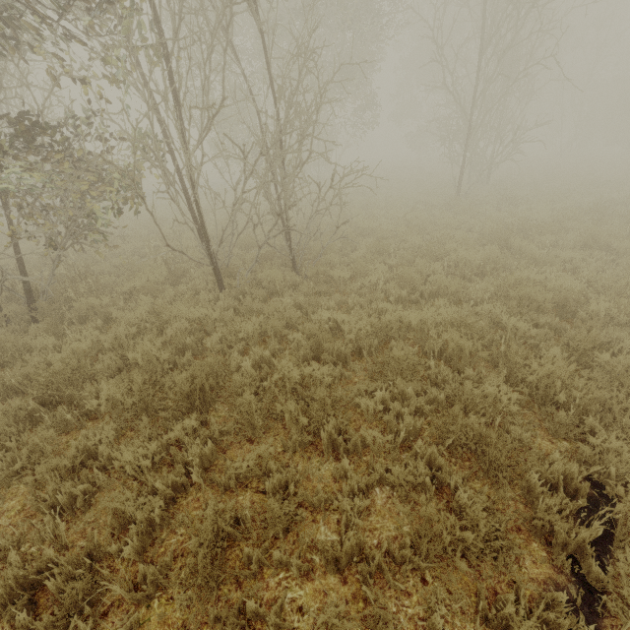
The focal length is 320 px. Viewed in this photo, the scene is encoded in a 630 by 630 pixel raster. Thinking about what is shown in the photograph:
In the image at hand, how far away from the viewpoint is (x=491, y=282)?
6770mm

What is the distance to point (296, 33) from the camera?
17.1 m

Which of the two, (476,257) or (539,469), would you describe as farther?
(476,257)

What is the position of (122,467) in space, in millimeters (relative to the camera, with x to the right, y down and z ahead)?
(-2070, 1636, 3389)

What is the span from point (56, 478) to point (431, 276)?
7031mm

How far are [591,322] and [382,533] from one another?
177 inches

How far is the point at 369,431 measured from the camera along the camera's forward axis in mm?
3480

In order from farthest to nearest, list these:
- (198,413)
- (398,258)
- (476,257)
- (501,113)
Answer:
(501,113)
(398,258)
(476,257)
(198,413)

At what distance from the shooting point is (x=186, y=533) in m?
2.86

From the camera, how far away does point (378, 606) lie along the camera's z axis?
247 cm

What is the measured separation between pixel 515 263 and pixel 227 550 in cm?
801

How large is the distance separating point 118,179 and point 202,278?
277 cm

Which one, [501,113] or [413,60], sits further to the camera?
[413,60]

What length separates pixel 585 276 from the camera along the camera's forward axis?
269 inches

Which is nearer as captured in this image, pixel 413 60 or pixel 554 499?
pixel 554 499

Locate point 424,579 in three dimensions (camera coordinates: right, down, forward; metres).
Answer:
(0.91, 2.18, 2.60)

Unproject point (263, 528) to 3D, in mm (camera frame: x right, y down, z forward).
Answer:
(-458, 1890, 2793)

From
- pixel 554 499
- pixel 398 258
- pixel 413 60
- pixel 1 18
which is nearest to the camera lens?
pixel 554 499

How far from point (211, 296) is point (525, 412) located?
6067mm

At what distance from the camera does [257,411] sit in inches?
154

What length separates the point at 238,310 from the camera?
6.68 m

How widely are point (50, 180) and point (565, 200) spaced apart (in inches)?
652

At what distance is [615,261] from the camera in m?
7.79
